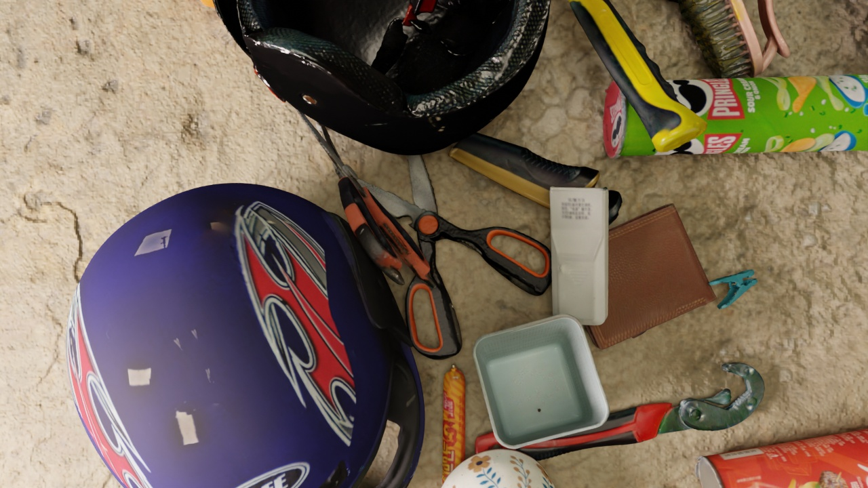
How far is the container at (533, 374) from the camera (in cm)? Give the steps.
Opposite edges: (524, 324), (555, 438)
True span across the line of sight ≈ 10.1 cm
Span in the image = √((555 − 524)² + (438 − 324)²) = 118 px
Focal length ≈ 620 px
Distance = focal length × true span ÷ span in the image = 620 × 10.1 ÷ 118 = 53.1 cm
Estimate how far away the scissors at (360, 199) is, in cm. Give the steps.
Opposite edges: (299, 112), (430, 281)
True span across the line of sight ≈ 18.6 cm
Span in the image = √((430 − 299)² + (281 − 112)²) = 214 px
Distance = focal length × true span ÷ span in the image = 620 × 18.6 ÷ 214 = 53.9 cm
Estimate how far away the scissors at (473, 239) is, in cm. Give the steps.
Opposite edges: (376, 186), (433, 358)
True span across the line of sight ≈ 17.4 cm
Span in the image = √((433 − 376)² + (358 − 186)²) = 181 px
Distance = focal length × true span ÷ span in the image = 620 × 17.4 ÷ 181 = 59.6 cm
